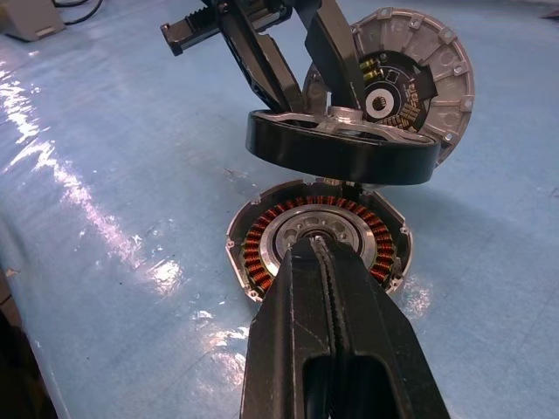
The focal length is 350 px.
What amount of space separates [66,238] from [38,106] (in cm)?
26.3

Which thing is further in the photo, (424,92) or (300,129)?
(424,92)

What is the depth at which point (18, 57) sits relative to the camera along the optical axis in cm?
56.4

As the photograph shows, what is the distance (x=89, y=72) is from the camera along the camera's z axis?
47.8cm

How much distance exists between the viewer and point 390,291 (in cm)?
16.1

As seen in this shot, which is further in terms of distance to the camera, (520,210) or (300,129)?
(520,210)

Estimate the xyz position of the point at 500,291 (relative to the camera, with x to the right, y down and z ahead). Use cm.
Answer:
(12.2, 4.4, 18.4)

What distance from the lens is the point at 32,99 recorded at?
437 millimetres

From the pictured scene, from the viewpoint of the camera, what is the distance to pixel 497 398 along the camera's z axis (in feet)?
0.492

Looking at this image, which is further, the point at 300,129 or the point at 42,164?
the point at 42,164

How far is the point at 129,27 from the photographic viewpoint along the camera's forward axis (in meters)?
0.599

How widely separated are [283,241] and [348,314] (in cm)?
12.1

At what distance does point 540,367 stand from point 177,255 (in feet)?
0.668

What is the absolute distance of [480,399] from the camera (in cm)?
15.1

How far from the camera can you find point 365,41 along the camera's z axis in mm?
188

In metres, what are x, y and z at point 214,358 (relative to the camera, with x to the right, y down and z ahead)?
(-0.031, 0.076, 0.177)

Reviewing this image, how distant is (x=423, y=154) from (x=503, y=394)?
0.117 meters

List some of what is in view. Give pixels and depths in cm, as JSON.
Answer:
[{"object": "housing", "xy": [262, 244], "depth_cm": 18.6}]
